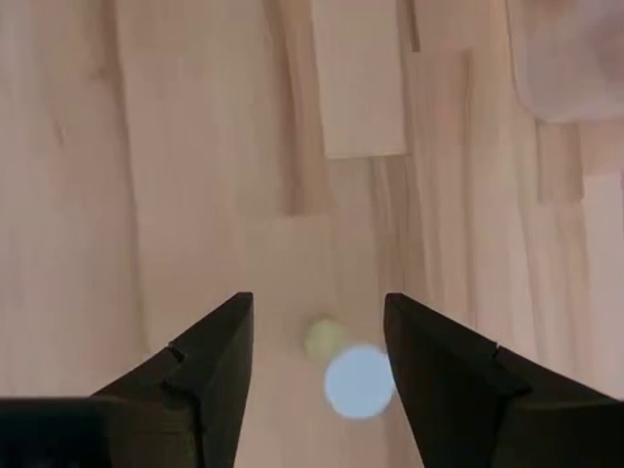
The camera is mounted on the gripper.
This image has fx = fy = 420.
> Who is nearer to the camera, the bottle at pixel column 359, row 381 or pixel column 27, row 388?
bottle at pixel column 359, row 381
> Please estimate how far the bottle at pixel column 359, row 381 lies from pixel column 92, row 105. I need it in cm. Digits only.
17.2
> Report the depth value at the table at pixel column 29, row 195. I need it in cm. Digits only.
19.0
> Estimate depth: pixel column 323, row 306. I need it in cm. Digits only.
21.2
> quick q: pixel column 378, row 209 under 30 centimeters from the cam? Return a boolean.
True
